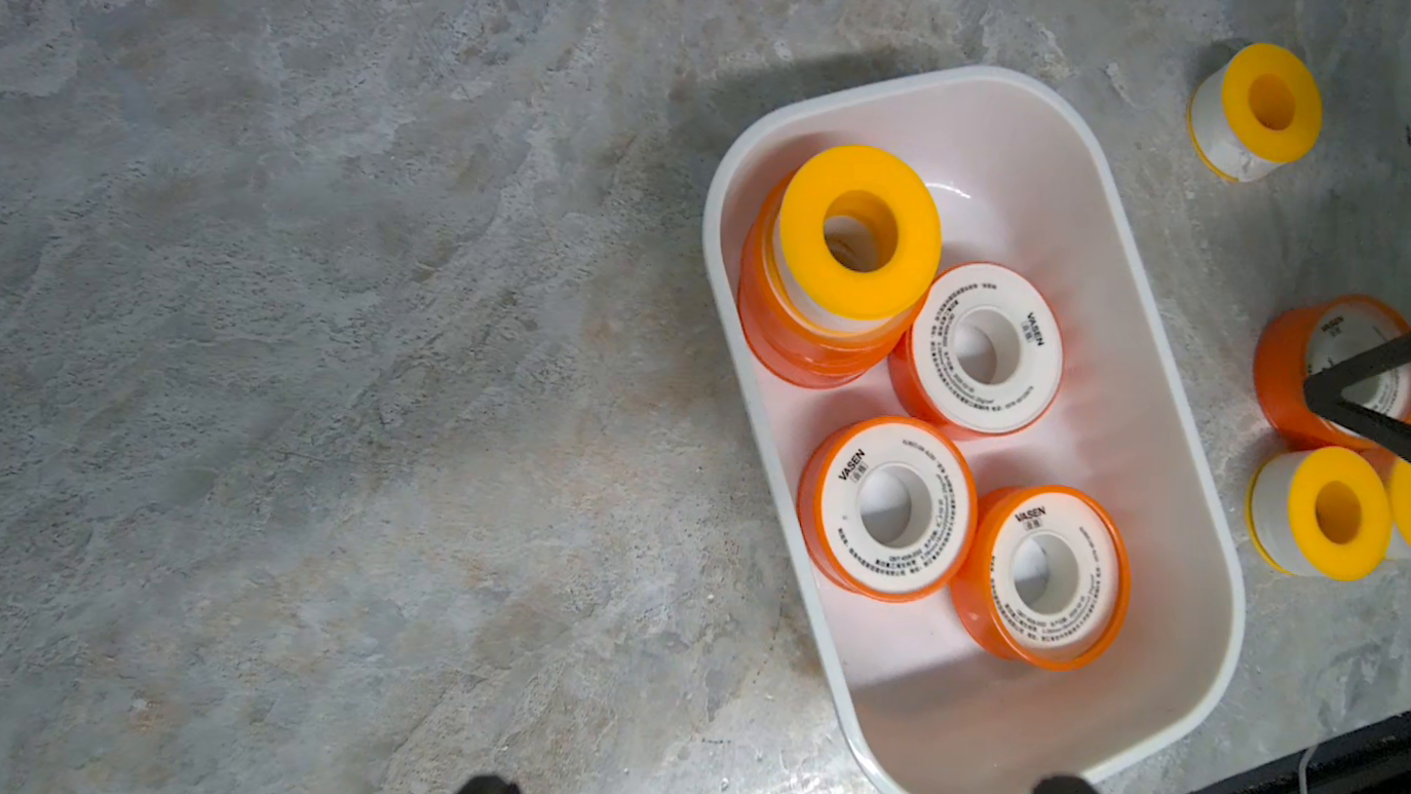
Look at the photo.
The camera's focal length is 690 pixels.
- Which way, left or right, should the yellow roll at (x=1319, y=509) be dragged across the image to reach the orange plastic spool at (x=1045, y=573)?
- left
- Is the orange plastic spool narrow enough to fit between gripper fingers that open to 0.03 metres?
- no
